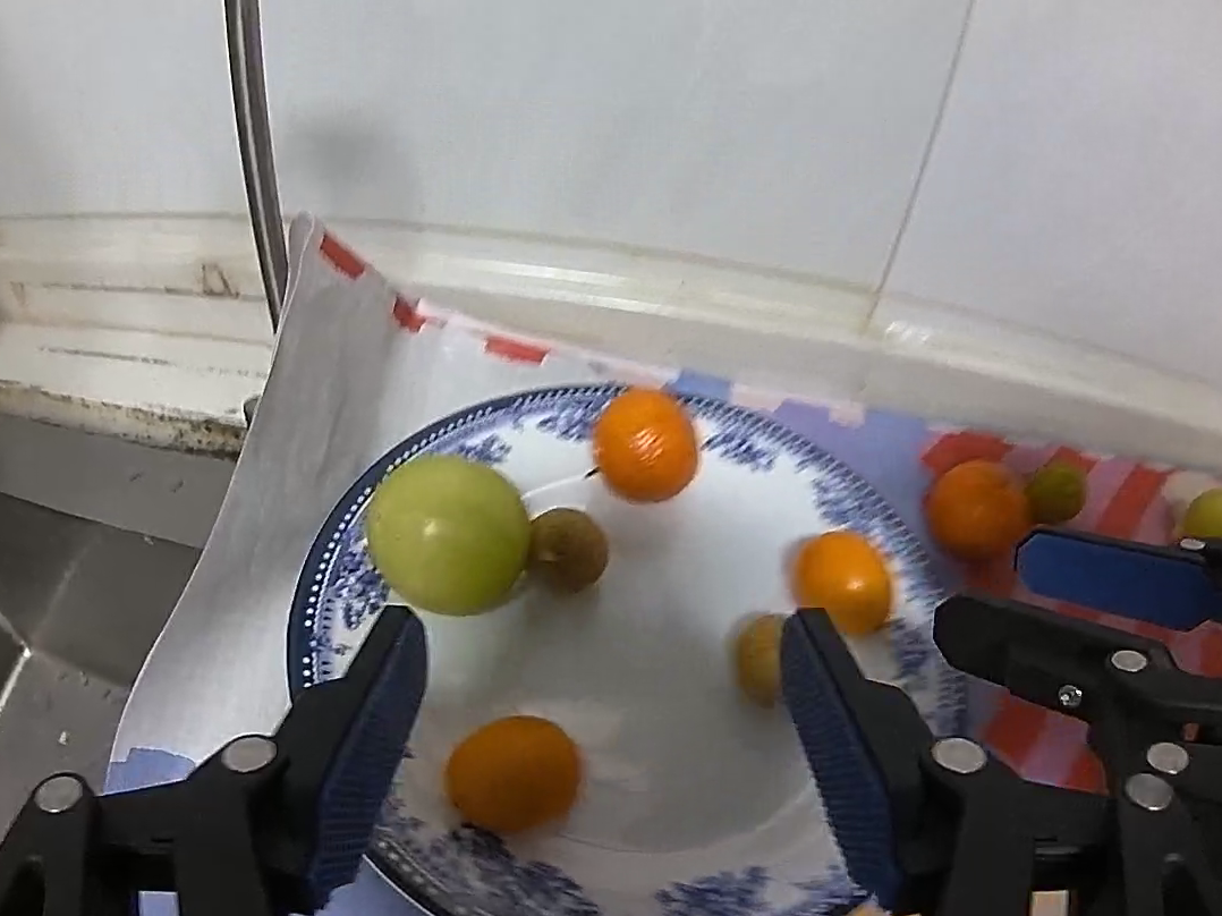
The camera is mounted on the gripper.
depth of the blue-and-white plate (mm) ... 166
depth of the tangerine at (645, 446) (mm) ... 243
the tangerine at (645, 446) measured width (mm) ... 38
